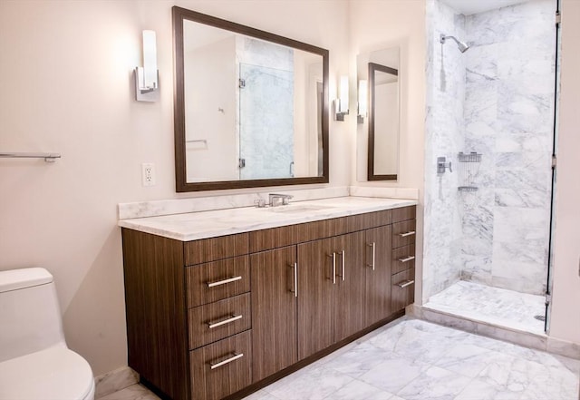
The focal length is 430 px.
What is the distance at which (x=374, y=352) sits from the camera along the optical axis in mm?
2600

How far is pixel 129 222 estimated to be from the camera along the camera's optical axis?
2090 millimetres

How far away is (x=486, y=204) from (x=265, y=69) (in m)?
2.38

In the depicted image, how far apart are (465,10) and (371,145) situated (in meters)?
1.51

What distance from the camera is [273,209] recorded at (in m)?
2.68

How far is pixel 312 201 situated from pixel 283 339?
1.22 meters

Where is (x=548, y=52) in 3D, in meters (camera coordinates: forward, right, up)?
(3.44, 2.09, 1.19)

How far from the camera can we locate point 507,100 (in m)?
3.67

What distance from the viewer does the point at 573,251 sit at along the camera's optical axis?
97.1 inches

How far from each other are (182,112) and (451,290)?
8.90ft

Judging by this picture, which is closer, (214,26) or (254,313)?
(254,313)

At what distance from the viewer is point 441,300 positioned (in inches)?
132

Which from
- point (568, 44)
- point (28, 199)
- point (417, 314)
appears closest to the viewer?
point (28, 199)

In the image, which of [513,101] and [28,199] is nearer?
[28,199]

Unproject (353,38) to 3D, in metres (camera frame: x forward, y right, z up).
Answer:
(3.44, 0.52, 1.30)

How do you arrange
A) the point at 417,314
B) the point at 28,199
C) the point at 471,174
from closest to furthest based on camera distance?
1. the point at 28,199
2. the point at 417,314
3. the point at 471,174

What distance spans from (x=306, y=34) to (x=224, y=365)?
2314 mm

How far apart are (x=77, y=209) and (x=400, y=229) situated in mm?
2040

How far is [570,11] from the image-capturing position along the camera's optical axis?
240cm

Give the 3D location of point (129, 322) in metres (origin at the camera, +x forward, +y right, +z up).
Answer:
(2.22, -0.84, -0.64)

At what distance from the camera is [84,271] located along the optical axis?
2068 millimetres

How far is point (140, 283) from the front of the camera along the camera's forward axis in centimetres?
207

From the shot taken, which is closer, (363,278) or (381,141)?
(363,278)
